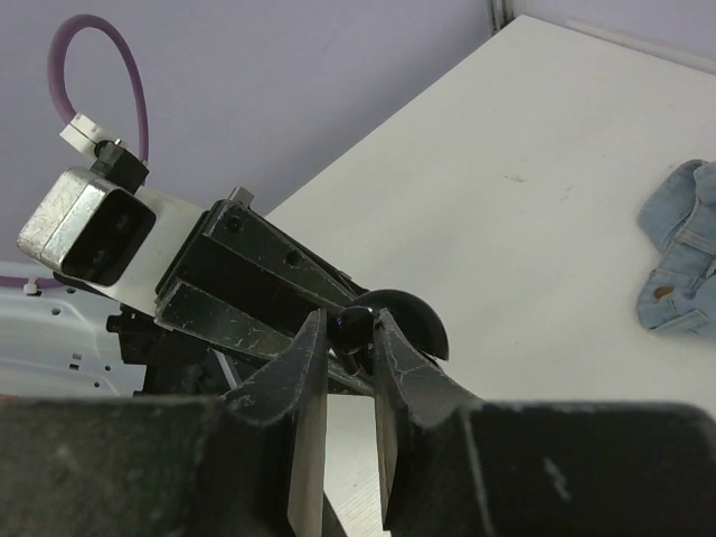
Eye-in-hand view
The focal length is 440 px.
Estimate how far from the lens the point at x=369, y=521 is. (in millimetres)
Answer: 444mm.
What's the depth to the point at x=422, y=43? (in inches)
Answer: 29.7in.
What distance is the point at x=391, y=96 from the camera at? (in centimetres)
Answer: 78.8cm.
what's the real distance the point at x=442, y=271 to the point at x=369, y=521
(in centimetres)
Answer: 29.7cm.
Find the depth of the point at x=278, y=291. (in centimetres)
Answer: 22.8cm.
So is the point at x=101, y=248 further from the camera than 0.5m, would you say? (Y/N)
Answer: N.
